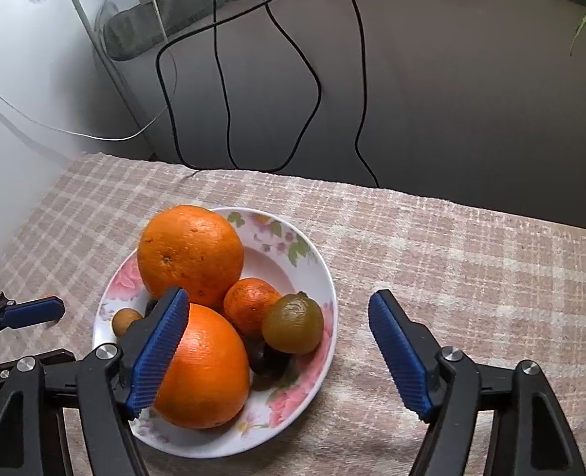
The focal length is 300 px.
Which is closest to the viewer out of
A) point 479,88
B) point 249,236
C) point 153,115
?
point 249,236

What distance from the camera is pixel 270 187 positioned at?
0.28 meters

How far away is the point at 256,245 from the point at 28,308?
0.620 feet

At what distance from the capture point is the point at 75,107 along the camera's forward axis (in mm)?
411

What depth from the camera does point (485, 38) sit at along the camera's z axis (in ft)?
0.64

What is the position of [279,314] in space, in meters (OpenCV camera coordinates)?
(-0.007, 0.039, 0.149)

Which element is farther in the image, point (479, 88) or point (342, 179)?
point (342, 179)

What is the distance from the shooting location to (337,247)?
0.747ft

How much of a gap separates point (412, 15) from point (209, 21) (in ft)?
0.80

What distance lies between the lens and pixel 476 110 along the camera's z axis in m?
0.26

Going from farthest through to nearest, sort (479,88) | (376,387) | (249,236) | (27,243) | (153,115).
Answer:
(153,115) > (27,243) > (479,88) > (249,236) > (376,387)

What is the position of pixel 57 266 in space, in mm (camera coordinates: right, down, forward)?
(-286, 42, 282)

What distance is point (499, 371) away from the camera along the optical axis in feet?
0.23

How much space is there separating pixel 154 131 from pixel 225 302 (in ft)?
1.67

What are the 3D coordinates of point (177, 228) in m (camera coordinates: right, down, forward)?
(-0.070, -0.005, 0.174)

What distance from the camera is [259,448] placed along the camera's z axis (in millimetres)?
150

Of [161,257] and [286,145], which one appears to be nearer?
[161,257]

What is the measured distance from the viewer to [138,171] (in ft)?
1.14

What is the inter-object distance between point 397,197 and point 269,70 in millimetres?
233

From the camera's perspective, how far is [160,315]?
0.303ft

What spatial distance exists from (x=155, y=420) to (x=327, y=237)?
18.2cm

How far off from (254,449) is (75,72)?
620mm

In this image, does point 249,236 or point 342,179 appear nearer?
point 249,236
